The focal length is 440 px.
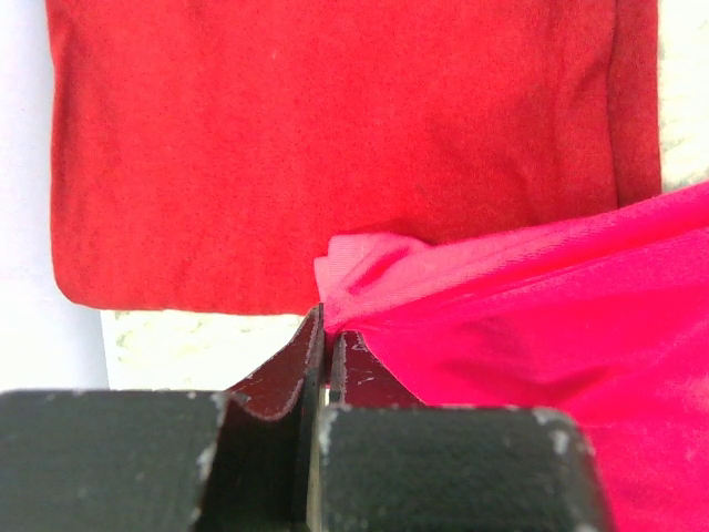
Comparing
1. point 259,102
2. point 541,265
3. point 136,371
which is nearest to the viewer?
point 541,265

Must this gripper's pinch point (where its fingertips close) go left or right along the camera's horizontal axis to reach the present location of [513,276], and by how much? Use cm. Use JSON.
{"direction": "right", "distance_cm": 5.7}

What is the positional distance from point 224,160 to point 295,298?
0.068 metres

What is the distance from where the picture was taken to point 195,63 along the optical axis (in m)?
0.197

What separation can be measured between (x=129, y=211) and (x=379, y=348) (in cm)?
13.9

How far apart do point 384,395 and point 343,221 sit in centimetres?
9.2

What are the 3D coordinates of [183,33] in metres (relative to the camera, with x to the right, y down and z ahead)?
(-0.079, -0.109, 0.200)

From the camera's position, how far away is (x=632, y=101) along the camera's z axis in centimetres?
13.5

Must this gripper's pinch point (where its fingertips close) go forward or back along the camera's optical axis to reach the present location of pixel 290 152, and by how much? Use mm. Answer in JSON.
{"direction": "forward", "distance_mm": 21}

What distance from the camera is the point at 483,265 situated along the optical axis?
13.7 centimetres

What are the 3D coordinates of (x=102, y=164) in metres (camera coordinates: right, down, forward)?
(-0.126, -0.052, 0.215)

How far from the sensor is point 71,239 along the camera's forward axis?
217mm

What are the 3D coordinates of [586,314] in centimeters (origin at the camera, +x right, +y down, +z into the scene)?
(7.9, 1.5, 14.5)

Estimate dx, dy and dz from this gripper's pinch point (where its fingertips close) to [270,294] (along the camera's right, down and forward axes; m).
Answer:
(-0.028, -0.007, 0.031)

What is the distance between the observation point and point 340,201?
0.530 feet

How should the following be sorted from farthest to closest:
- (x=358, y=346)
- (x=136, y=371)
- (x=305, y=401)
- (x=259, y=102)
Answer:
(x=136, y=371) > (x=259, y=102) > (x=358, y=346) > (x=305, y=401)

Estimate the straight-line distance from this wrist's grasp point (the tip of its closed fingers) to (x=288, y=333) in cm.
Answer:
6.4

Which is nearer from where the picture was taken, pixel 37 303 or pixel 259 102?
pixel 259 102

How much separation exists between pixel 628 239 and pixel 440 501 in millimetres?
129

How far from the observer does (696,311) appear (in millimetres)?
134

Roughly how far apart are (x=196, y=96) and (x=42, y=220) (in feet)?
0.505

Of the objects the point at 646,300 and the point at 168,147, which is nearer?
the point at 646,300

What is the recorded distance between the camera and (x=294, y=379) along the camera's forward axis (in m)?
0.086

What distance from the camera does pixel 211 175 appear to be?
0.624 ft

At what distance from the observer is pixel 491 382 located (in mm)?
157

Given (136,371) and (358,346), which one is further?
(136,371)

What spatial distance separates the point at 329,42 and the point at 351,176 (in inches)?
2.14
